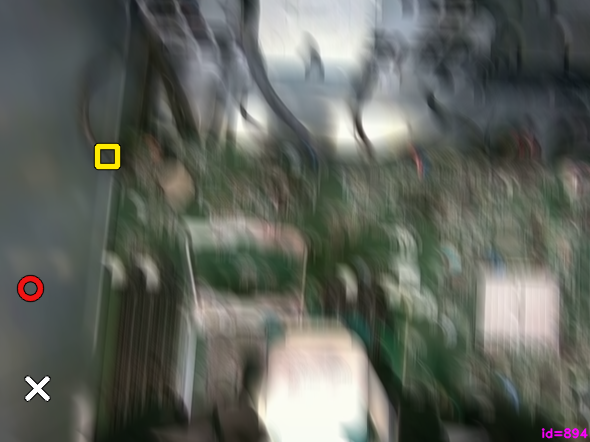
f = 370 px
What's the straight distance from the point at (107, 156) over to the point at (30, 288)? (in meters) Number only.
0.091

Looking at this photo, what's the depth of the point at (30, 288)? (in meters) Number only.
0.166

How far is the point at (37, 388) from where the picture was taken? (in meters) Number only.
0.174

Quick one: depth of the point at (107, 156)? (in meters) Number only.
0.222

